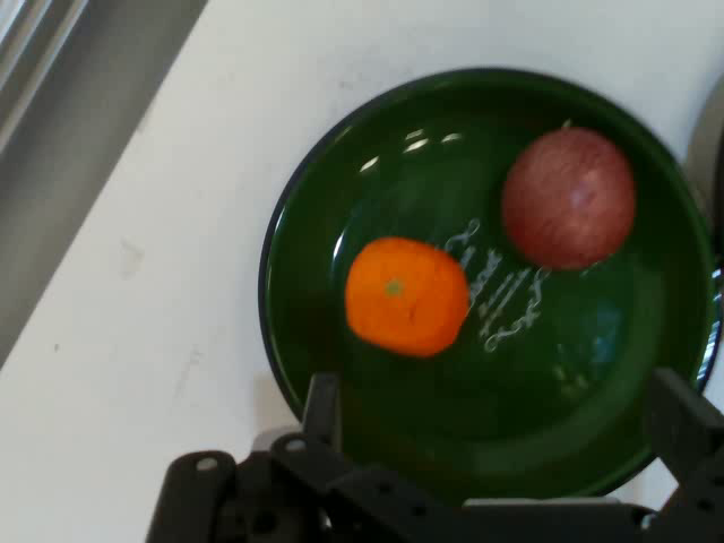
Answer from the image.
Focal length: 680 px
Give me the range from the camera to the dull red round fruit @ (568, 196). In cm, please. Just the number.
=> 30.3
Give me the range from the camera to the orange fruit @ (406, 298). In cm, please. Just the number.
=> 32.2
Give me the range from the camera to the green plate @ (304, 338). In cm, please. Just the number.
=> 36.8
Give me the range from the camera to point (48, 427). In cm, please. Just the number.
=> 41.8
Give me the range from the camera to point (117, 457). In cm, please. Just the number.
=> 40.5
Give me the range from the camera to point (586, 68). In cm, please. Just the number.
=> 36.3
Camera distance of point (394, 156), in cm? Just the number.
=> 37.4
What's the distance to point (464, 320) from the camera position, in cm? Just the number.
=> 36.3
